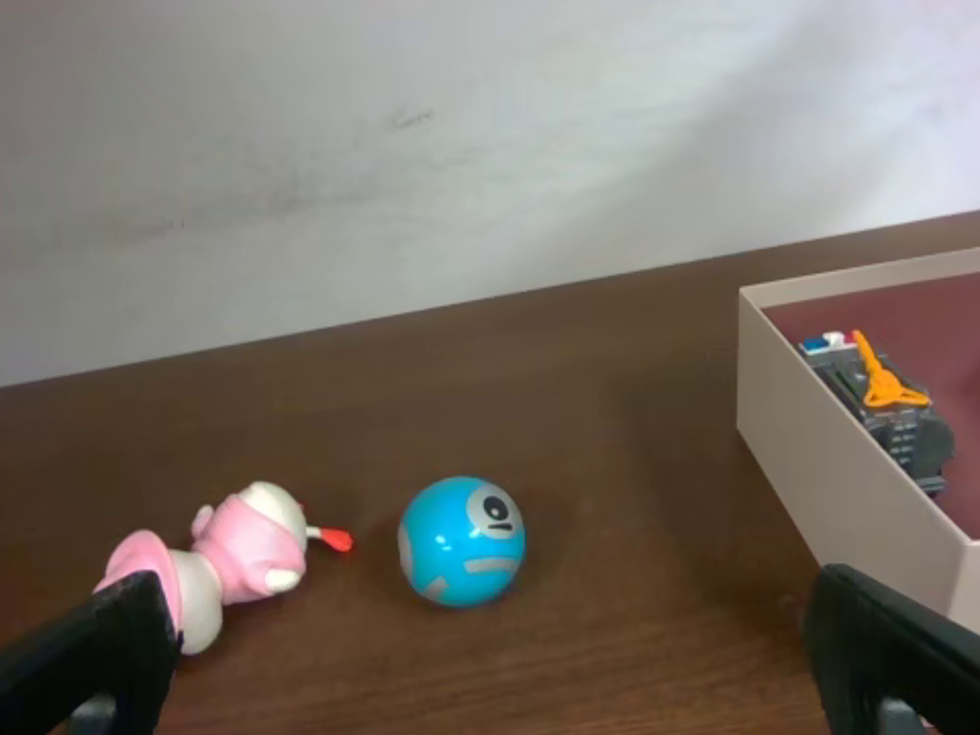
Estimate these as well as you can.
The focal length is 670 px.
[request] How deep is the pink toy relative to the fingertips, in the gripper's pointing direction?
[reply] 0.174 metres or so.
[request] Estimate the left/right move needed to align the gripper with the blue ball.
[reply] Close to 0.015 metres to the left.
[request] Does the pink toy sit on the left-hand side of the gripper in this picture?
[reply] Yep
[request] Does the TCP fall short of the blue ball after 0.1 metres along its heading?
[reply] Yep
